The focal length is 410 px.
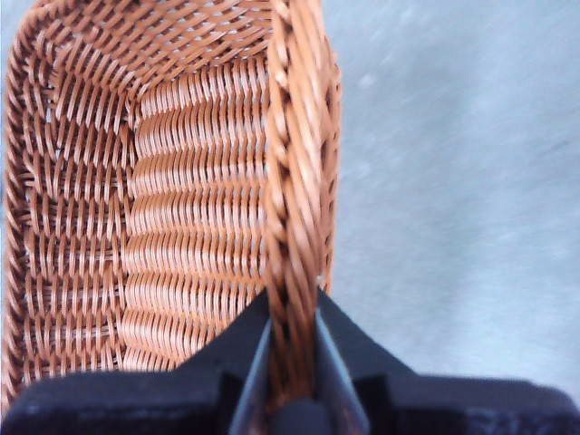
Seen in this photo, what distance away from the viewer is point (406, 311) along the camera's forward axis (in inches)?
14.16

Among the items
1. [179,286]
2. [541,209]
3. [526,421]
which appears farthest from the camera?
[541,209]

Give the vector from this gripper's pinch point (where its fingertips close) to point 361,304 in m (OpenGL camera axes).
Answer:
(0.057, -0.053, -0.229)

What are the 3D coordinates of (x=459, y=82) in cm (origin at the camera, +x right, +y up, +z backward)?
(15.9, 13.2, -40.2)

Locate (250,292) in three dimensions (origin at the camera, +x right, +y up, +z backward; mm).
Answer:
(-22, -35, -190)

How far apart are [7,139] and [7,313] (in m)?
0.09

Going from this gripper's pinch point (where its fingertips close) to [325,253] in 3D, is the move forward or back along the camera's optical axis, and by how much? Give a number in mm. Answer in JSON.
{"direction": "forward", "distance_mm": 21}

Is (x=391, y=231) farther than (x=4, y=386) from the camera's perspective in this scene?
Yes

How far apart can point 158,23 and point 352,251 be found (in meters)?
0.24

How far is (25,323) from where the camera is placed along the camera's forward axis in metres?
0.22

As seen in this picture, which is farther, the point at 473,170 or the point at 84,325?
the point at 473,170

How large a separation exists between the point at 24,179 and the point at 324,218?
0.18 meters

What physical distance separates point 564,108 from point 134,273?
1.325ft

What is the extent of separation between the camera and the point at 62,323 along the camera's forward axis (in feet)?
0.74

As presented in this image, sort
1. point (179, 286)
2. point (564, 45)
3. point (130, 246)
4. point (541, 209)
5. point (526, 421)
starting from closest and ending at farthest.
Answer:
point (526, 421) < point (179, 286) < point (130, 246) < point (541, 209) < point (564, 45)

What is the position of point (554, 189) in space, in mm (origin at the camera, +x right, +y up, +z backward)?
(234, 24, -374)

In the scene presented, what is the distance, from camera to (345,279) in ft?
1.21

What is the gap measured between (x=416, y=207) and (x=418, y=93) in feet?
0.38

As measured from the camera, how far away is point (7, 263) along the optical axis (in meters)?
0.22

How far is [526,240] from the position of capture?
14.41 inches

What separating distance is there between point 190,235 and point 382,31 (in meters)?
0.32

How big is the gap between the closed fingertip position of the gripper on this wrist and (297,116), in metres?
0.06

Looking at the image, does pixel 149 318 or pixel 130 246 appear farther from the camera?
pixel 130 246

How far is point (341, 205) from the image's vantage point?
38.3 cm

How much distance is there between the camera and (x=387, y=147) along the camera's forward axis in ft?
1.29

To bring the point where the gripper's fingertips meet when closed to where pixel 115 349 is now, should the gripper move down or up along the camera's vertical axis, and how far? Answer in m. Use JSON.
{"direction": "down", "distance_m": 0.050}

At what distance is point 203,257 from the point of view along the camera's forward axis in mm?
207
